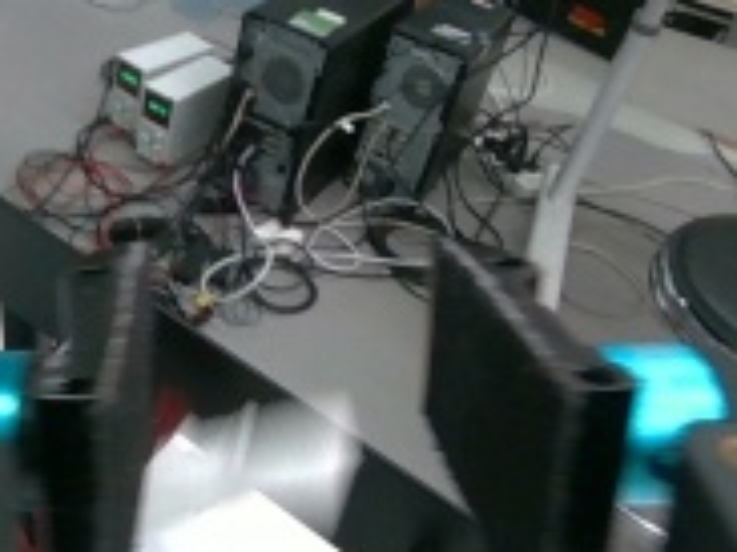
Find the distance between the surface at (x=682, y=247) and the camera. Report lengths in cm. Format: JSON
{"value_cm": 105}
The surface at (x=376, y=477) nearer to the lens than the surface at (x=581, y=139)? Format: JSON
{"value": true}
The surface at (x=255, y=66) and the surface at (x=259, y=441): which is further from the camera? Format: JSON
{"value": "surface at (x=255, y=66)"}
How far is the surface at (x=235, y=308) from where the picture was taken? Report lengths in cm. Format: JSON
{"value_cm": 142}
